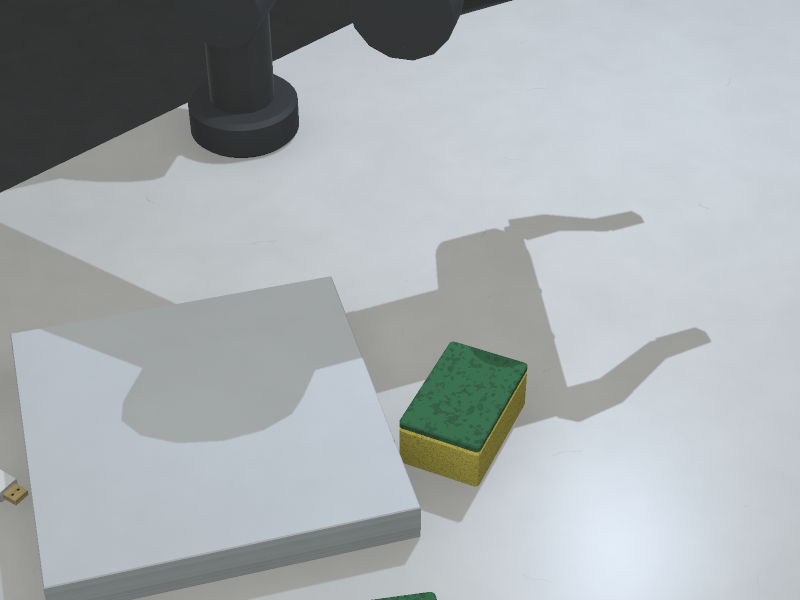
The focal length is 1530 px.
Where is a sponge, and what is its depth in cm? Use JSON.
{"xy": [463, 413], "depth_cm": 103.7}
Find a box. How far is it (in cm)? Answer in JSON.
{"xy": [205, 443], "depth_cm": 103.2}
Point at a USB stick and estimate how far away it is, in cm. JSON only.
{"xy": [11, 489], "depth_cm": 103.0}
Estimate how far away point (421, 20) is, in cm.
103.1
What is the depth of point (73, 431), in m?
1.041
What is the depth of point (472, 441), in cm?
101.7
